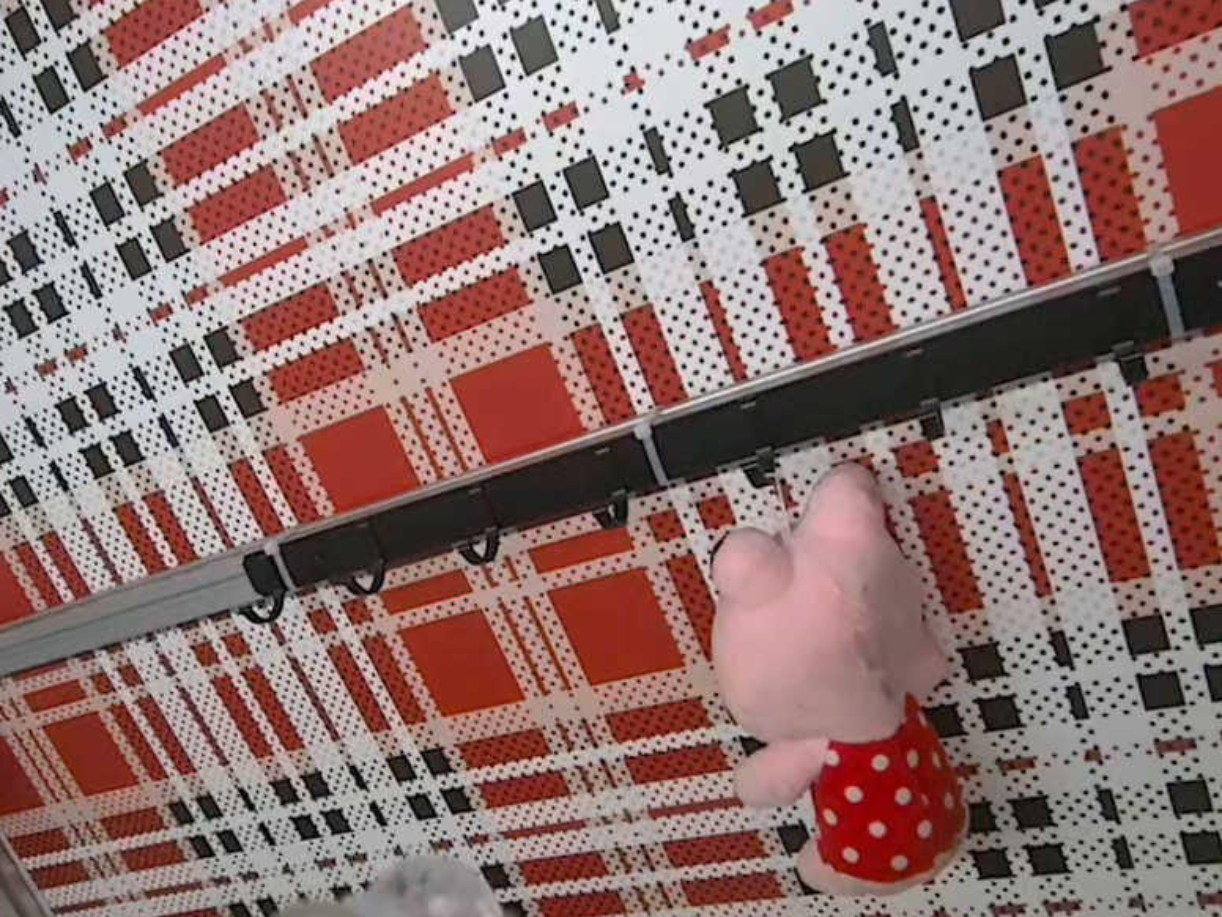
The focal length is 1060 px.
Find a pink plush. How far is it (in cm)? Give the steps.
Position in the image: (829, 651)
Edge pixels: (802, 510), (873, 891)
Size in the image = √((873 − 802)² + (891 − 510)²) = 388 px
Real size ≈ 18.4 cm
Depth = focal length × real size / size in the image = 1060 × 18.4 / 388 = 50.3 cm
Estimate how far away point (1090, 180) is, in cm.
47.2
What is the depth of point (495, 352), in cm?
60.6
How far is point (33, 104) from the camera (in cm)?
64.5
